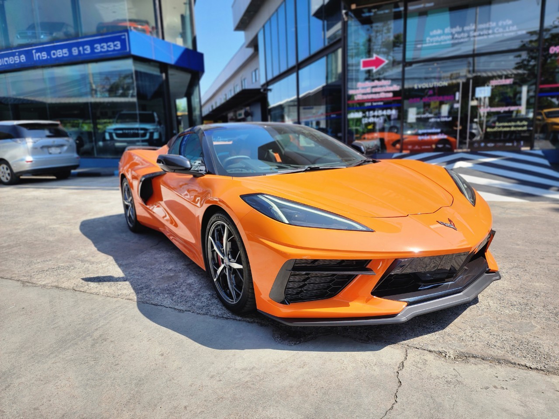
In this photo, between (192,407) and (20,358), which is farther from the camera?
(20,358)

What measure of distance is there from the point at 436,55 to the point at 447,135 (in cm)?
226

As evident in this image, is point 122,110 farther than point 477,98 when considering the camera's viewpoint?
Yes

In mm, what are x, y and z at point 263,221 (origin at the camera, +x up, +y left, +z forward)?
(-69, 90, 2113)

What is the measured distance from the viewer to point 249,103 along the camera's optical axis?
24.3 metres

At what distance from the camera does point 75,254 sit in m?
3.98

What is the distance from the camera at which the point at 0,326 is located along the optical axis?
2486mm

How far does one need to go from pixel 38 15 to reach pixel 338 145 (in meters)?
16.5

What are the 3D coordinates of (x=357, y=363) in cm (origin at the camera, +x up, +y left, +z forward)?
(-78, -40, 193)

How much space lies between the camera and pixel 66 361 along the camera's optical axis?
6.76ft

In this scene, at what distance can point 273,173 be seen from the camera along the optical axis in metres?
2.79

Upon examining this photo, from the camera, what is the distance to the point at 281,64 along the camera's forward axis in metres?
18.1

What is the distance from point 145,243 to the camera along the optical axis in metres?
4.32

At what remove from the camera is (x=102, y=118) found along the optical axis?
47.6ft

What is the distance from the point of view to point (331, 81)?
42.5 ft

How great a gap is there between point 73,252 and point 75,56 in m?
13.1

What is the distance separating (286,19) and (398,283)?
1726 cm

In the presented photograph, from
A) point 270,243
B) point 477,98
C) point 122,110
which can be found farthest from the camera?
point 122,110

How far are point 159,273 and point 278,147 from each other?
59.6 inches

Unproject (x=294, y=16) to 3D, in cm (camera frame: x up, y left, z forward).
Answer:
(807, -61, 1599)

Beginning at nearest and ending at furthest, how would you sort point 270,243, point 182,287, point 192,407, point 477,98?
1. point 192,407
2. point 270,243
3. point 182,287
4. point 477,98

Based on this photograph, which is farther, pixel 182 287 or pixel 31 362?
pixel 182 287

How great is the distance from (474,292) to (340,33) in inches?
457
